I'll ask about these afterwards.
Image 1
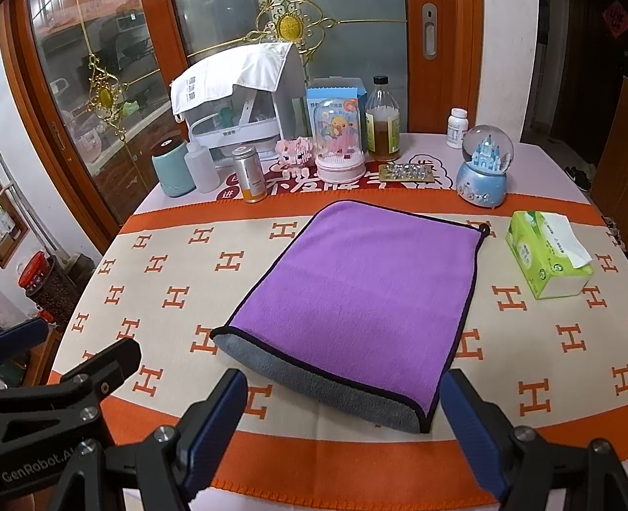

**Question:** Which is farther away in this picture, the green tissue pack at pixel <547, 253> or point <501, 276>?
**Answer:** point <501, 276>

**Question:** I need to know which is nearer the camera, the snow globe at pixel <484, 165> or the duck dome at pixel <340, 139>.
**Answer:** the snow globe

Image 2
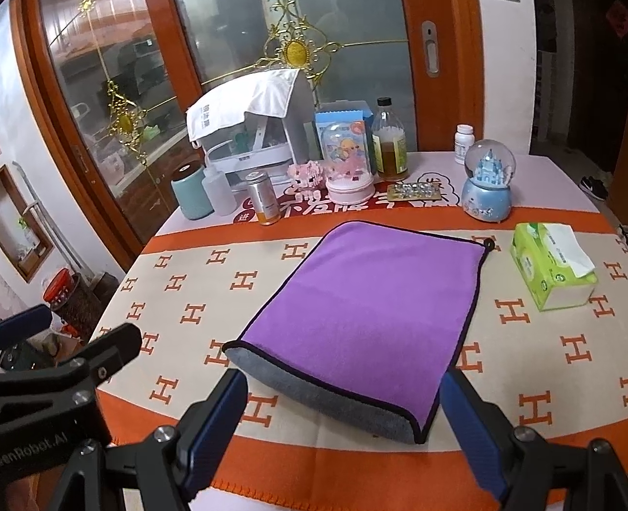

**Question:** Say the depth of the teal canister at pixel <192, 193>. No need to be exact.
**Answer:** 28in

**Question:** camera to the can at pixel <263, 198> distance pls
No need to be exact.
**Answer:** 24in

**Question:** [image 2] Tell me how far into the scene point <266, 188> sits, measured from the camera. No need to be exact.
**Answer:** 24in

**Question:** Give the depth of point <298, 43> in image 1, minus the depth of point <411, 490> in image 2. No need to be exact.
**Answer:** 17in

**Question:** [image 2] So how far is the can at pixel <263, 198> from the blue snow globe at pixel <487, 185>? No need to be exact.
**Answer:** 17in

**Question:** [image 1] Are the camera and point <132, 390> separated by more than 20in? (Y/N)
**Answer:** N

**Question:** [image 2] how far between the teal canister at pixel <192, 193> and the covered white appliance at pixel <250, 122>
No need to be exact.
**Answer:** 9in

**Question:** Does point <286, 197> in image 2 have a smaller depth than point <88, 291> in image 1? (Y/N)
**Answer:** N

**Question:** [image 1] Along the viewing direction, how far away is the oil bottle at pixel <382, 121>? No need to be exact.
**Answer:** 23in

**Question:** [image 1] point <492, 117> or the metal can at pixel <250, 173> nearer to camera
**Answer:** the metal can at pixel <250, 173>

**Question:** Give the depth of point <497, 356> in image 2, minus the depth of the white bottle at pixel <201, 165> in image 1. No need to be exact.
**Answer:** -13in

